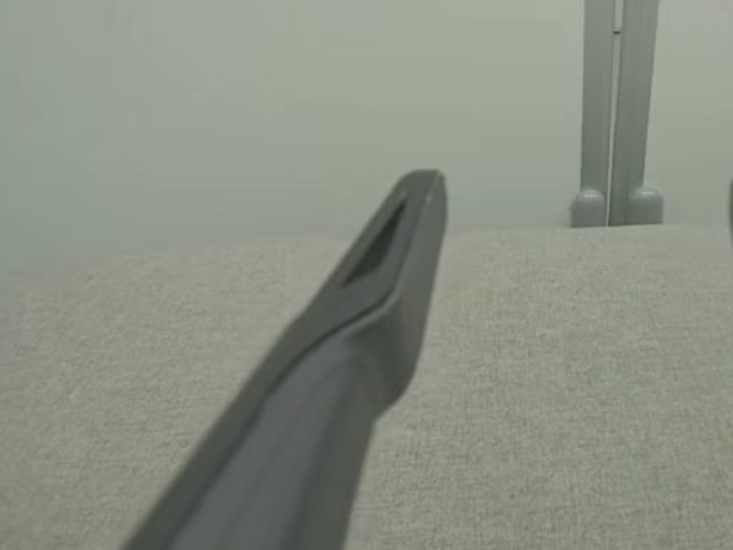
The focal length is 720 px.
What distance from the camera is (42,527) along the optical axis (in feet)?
1.07

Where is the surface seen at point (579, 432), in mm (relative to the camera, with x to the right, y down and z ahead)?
(91, 69, 308)

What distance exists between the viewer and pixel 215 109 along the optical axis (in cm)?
78.8

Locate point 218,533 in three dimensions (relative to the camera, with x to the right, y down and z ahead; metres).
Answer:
(-0.011, 0.021, 0.067)

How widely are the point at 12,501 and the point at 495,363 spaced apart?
205 millimetres

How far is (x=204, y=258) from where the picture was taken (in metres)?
0.50

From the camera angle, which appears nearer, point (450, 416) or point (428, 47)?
point (450, 416)

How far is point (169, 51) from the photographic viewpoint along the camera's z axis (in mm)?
760

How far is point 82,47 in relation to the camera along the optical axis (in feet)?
2.53

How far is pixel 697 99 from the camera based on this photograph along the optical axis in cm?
71.3

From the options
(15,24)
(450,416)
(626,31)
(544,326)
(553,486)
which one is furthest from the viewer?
(15,24)

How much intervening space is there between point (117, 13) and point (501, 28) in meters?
0.38

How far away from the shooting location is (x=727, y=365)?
32.4 centimetres

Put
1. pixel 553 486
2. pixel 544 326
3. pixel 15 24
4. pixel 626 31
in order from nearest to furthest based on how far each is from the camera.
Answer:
pixel 553 486 → pixel 544 326 → pixel 626 31 → pixel 15 24

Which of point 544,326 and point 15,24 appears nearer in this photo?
point 544,326

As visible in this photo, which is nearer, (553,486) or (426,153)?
(553,486)

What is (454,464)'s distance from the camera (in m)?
0.31

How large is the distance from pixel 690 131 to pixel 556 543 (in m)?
0.60

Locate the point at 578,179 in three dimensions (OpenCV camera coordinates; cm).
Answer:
(23.9, -10.6, 78.3)

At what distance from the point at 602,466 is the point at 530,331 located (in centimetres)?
9.5

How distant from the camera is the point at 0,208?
879mm

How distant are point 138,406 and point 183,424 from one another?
0.03 meters

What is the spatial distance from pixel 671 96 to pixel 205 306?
0.54 meters
